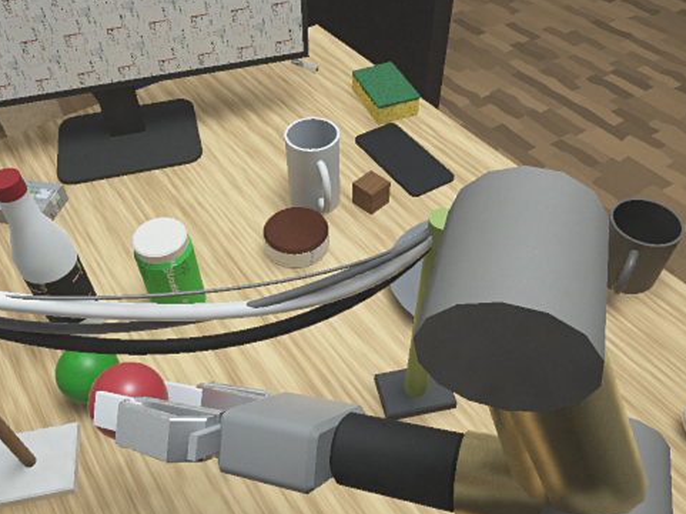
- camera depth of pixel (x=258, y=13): 87.6 cm
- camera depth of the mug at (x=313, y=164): 78.5 cm
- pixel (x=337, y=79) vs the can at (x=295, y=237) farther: pixel (x=337, y=79)
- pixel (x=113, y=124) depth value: 94.5 cm
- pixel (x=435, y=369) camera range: 23.3 cm
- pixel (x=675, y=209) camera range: 202.2 cm
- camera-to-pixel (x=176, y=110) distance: 100.7 cm
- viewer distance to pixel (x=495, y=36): 276.1 cm
